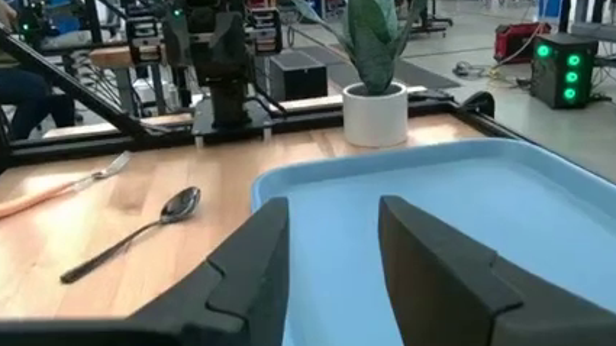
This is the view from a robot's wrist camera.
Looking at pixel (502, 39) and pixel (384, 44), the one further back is pixel (502, 39).
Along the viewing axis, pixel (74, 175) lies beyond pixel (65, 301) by 0.244 m.
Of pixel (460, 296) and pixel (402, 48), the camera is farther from pixel (402, 48).
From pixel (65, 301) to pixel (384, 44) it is 0.471 m.
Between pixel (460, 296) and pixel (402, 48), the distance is 0.612 m.
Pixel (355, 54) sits 0.640 m from the camera.
